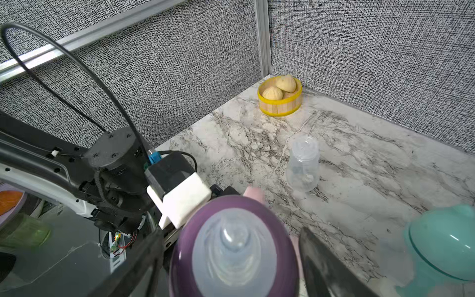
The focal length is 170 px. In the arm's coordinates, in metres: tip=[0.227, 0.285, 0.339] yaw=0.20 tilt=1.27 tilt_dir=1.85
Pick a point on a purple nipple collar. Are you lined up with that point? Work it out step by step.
Purple nipple collar: pixel (187, 232)
Spot straight below the gripper: below the image
Offset right in the image ≈ -0.021 m
Offset up in the image ≈ 0.000 m
Image right, in the arm's axes = (cos(yaw), sin(yaw)) = (cos(0.20), sin(0.20)) = (0.980, 0.199)
Image up, in the arm's axes = (-sin(yaw), cos(yaw)) = (-0.199, 0.980)
Move = offset right × image right + offset up × image up = -0.021 × (0.980, 0.199) + 0.000 × (-0.199, 0.980) = (-0.021, -0.004) m
New position = tip + move = (0.227, 0.285) + (-0.021, -0.004) = (0.206, 0.281) m
Distance to move = √((-0.021)² + (-0.004)²) = 0.021 m
Lined up (within 0.02 m)? 0.021 ≥ 0.02, so no
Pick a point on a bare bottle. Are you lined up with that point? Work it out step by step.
Bare bottle: pixel (303, 164)
Spot straight below the gripper: below the image
Offset right in the image ≈ 0.106 m
Offset up in the image ≈ 0.192 m
Image right, in the arm's axes = (cos(yaw), sin(yaw)) = (cos(0.20), sin(0.20)) = (0.980, 0.199)
Image up, in the arm's axes = (-sin(yaw), cos(yaw)) = (-0.199, 0.980)
Move = offset right × image right + offset up × image up = 0.106 × (0.980, 0.199) + 0.192 × (-0.199, 0.980) = (0.066, 0.209) m
New position = tip + move = (0.227, 0.285) + (0.066, 0.209) = (0.293, 0.494) m
Distance to move = √(0.066² + 0.209²) = 0.219 m
Lined up (within 0.02 m)? 0.219 ≥ 0.02, so no
